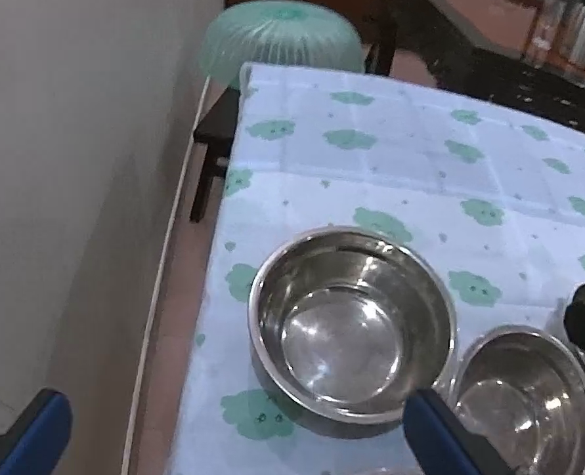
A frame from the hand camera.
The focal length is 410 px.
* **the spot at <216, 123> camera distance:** 108 cm
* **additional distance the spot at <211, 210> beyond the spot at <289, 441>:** 115 cm
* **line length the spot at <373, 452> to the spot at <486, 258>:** 26 cm
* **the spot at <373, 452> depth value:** 29 cm
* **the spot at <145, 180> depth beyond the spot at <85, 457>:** 37 cm
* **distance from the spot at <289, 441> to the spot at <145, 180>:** 81 cm
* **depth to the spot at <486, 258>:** 44 cm
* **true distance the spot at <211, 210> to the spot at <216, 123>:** 44 cm
